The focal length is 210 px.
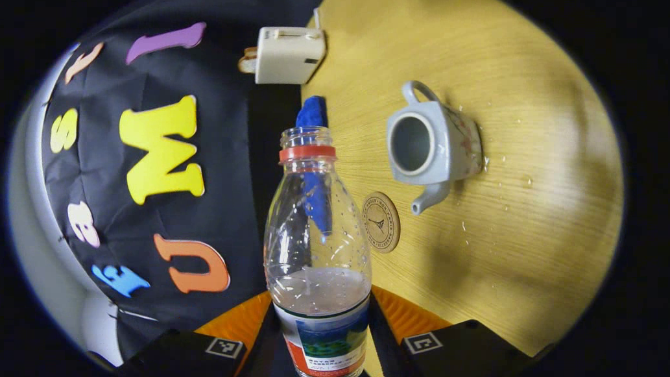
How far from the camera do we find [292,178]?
9.9 centimetres

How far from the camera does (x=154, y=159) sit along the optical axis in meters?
0.464

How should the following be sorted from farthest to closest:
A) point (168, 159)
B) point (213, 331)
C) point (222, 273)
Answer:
point (222, 273) > point (168, 159) > point (213, 331)

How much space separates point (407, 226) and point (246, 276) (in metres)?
0.652

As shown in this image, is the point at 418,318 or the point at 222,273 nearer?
the point at 418,318

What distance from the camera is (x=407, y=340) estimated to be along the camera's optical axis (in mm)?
58

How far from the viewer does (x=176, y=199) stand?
531 mm

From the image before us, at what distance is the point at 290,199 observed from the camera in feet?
0.312

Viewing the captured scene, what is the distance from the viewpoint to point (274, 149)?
605mm

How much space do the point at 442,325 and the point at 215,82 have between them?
2.394 feet

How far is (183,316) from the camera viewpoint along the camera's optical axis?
0.556 meters

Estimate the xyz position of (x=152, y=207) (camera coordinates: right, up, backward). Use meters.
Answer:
(-0.632, -0.060, -0.503)

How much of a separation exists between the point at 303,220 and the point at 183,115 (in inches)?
25.35

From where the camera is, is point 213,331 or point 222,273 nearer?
point 213,331

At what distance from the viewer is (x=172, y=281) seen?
56.4 centimetres

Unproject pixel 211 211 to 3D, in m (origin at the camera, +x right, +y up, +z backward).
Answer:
(-0.398, -0.078, -0.575)

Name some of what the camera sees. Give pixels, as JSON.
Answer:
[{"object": "round cork coaster", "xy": [381, 222]}, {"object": "clear water bottle", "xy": [318, 244]}, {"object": "white teapot", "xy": [429, 144]}]

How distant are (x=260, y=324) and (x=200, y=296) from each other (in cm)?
84.2
